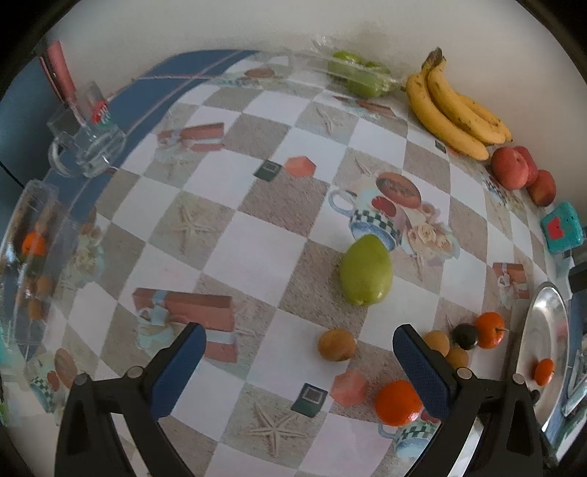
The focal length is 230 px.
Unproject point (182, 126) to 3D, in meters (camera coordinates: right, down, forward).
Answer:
(-0.144, -0.166, 0.221)

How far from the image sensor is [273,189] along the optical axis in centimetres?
19.9

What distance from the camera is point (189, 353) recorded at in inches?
3.42

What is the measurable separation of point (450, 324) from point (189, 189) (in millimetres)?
280

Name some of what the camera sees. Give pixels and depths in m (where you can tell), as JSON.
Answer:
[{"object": "green pear", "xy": [365, 275], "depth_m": 0.144}, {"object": "glass mug", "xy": [86, 146]}, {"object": "small brown fruit", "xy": [336, 345], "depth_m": 0.142}, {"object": "clear container", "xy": [29, 264]}]

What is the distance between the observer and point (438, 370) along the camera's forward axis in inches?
2.62

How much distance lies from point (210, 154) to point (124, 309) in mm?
176

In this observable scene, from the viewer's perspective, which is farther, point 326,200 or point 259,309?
point 326,200

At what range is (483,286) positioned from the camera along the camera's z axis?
0.600 ft

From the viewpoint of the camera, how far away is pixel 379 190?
20.7 centimetres

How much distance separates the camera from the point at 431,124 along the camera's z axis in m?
0.239

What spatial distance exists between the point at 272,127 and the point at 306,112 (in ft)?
0.169

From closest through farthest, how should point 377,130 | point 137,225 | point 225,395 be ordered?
point 225,395 → point 137,225 → point 377,130

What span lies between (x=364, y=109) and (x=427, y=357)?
1.002 ft

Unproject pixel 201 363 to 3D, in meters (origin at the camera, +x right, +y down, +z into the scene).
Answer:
(-0.072, 0.079, 0.146)

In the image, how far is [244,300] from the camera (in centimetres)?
16.5

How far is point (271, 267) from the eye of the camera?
17.6 centimetres

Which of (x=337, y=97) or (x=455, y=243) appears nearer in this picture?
(x=455, y=243)
